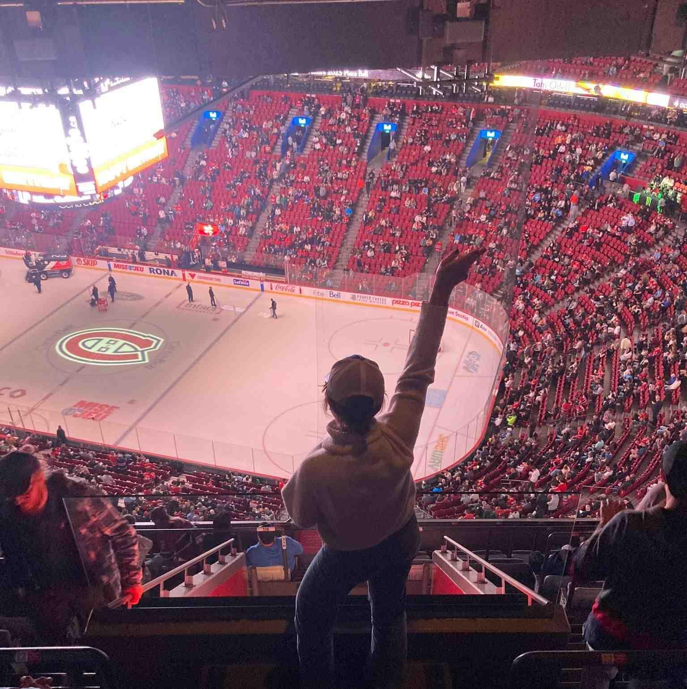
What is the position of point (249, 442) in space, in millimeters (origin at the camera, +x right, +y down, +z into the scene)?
(-2312, 2411, 16516)

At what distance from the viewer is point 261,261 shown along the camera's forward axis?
81.9 ft

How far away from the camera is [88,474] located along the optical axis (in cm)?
1410

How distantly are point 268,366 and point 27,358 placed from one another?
742cm

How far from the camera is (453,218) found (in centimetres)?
1928

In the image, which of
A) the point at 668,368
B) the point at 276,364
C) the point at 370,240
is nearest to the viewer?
the point at 668,368

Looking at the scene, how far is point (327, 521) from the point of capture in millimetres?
2154

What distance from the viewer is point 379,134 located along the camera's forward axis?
26.6 metres

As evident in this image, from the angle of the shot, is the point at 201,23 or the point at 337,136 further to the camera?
the point at 337,136

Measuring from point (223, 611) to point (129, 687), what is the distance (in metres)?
0.47

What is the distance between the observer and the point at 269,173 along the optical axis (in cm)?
2803

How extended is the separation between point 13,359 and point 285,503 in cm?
2061

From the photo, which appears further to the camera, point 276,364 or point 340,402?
point 276,364

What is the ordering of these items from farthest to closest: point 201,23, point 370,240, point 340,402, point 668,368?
point 370,240 > point 668,368 > point 201,23 > point 340,402

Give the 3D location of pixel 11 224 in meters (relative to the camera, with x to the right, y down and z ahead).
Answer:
(-14.54, -5.27, 29.36)

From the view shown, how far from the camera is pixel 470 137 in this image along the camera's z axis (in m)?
20.4

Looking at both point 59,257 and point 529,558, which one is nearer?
point 529,558

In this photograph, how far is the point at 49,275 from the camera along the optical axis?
2581 centimetres

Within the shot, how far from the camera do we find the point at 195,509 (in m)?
3.15

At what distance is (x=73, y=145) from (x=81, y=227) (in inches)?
773

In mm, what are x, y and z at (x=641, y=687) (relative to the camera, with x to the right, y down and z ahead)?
(1079, 1243, 2424)

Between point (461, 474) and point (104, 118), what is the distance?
9665 millimetres

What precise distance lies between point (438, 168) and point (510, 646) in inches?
861
